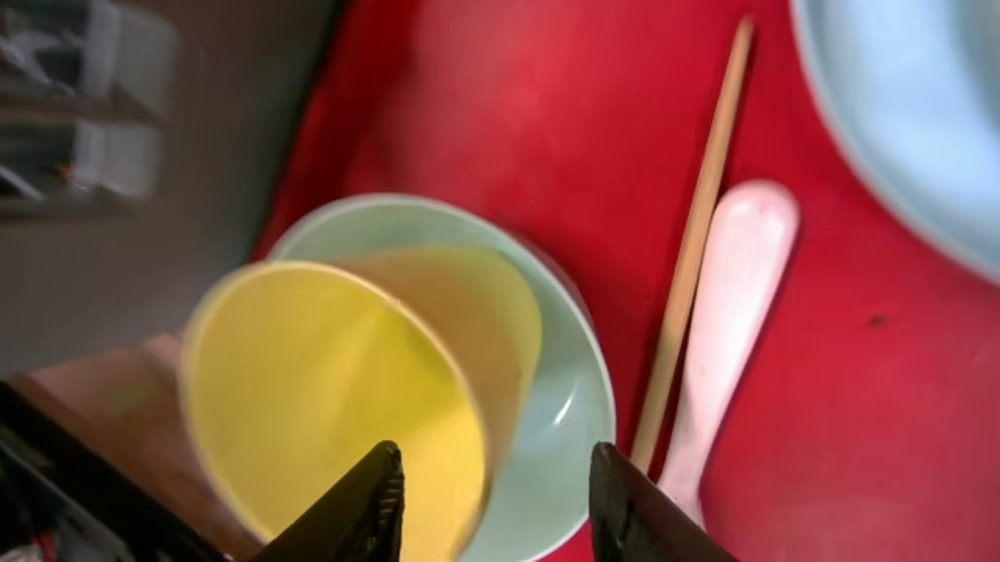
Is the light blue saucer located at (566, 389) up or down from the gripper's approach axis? down
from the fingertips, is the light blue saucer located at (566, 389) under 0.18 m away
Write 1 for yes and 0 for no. 1
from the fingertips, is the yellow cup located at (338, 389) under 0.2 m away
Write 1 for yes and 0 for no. 1
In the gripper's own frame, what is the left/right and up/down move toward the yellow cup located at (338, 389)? 0.047 m to the left, 0.022 m down
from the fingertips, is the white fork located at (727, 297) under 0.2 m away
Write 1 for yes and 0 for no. 1
